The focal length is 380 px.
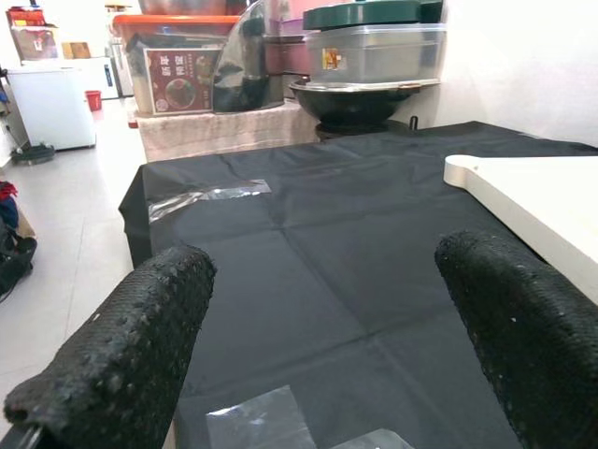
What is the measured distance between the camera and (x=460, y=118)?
40.40 inches

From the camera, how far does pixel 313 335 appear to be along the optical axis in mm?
305

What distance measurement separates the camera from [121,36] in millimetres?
1060

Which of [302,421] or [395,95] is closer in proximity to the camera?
[302,421]

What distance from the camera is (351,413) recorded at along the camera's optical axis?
242 mm

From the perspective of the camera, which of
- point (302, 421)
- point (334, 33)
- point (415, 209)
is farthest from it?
point (334, 33)

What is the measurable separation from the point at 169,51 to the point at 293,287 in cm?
100.1

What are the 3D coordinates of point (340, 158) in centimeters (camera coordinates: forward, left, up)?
(71.0, -7.3, 11.9)

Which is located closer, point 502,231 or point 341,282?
point 341,282

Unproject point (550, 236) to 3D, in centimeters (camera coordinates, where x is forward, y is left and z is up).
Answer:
(37.8, -25.0, -1.4)

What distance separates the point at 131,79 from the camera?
1.11 meters

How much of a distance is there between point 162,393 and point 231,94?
4.013 feet

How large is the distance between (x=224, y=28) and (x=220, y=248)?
959 mm

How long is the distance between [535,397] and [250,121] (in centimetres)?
123.2

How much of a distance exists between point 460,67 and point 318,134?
40.9 centimetres

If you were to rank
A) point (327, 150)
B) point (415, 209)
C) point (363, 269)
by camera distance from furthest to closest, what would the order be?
point (327, 150)
point (415, 209)
point (363, 269)

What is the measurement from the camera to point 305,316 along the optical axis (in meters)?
0.32

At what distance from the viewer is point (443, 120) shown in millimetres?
1080

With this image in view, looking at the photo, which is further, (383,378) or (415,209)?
(415,209)

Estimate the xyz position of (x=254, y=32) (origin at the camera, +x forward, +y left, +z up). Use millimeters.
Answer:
(1210, 149, 607)

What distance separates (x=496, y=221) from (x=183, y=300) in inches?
18.67

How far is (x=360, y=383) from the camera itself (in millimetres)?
262

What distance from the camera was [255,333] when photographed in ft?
1.01
